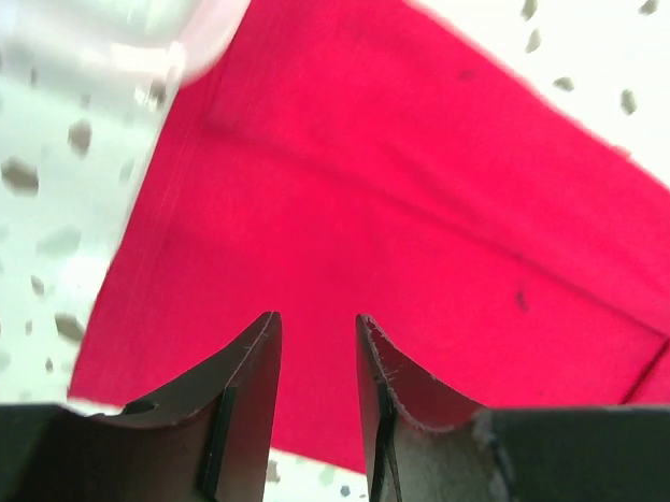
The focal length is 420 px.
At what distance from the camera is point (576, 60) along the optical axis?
304mm

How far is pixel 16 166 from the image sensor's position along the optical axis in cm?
23.2

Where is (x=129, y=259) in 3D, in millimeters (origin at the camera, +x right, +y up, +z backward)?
(-124, -5, -253)

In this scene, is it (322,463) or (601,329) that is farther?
(601,329)

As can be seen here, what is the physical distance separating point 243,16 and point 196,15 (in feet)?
0.087

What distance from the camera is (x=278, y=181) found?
0.264 metres

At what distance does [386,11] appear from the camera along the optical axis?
26.1cm

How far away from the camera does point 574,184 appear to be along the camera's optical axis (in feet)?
1.041

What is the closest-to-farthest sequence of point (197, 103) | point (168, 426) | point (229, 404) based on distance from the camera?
point (168, 426) < point (229, 404) < point (197, 103)

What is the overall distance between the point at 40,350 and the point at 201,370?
0.218 meters

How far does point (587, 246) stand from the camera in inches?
12.93

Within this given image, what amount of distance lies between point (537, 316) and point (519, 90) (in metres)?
0.171

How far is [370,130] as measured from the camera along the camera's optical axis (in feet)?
0.894

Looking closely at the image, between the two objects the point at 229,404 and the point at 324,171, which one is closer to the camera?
the point at 229,404

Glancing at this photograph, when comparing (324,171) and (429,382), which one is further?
(324,171)

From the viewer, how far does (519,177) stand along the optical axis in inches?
11.98

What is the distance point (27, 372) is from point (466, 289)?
291 millimetres

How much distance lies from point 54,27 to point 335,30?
15.4cm

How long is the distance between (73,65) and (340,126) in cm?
15.3

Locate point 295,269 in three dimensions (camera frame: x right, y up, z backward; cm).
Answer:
(-2.6, -1.2, -27.7)

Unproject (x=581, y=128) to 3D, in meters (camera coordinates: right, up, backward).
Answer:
(0.187, 0.093, -0.312)

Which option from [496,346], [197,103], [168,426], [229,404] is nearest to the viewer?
[168,426]

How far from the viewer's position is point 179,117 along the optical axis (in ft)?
0.805
